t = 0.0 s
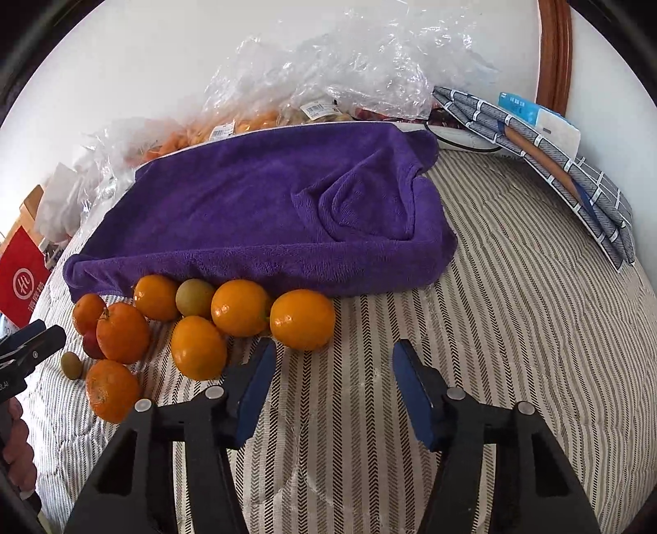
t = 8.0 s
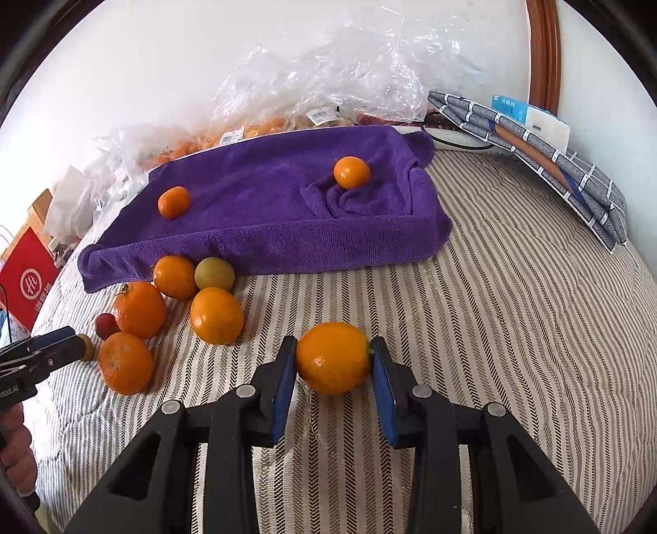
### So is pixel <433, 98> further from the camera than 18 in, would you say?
No

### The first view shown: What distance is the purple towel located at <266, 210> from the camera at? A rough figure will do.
Approximately 8 in.

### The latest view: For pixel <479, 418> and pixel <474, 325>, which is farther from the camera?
It would be pixel <474, 325>.

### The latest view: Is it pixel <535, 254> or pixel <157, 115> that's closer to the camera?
Going with pixel <535, 254>.

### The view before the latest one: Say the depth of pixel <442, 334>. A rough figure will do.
The depth is 5 in.

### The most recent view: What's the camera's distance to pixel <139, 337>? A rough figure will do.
Maybe 5 in.

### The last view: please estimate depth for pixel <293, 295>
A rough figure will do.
Its depth is about 6 in.

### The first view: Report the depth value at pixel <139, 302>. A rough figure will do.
5 in.

